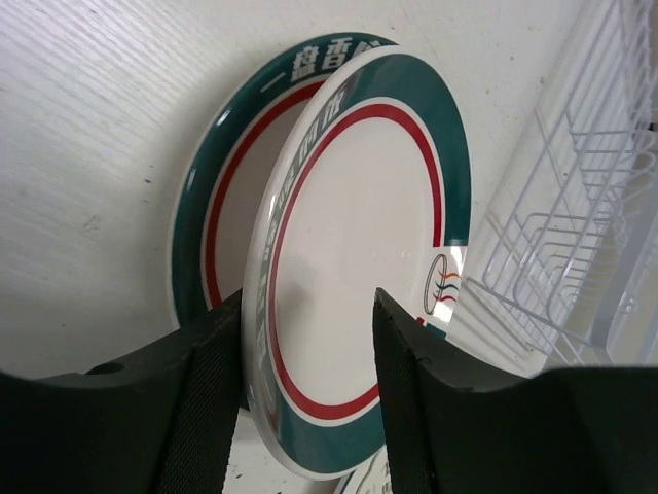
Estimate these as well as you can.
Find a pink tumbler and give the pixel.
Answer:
not in this picture
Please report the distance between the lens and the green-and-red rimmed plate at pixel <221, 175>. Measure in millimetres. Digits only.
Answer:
159
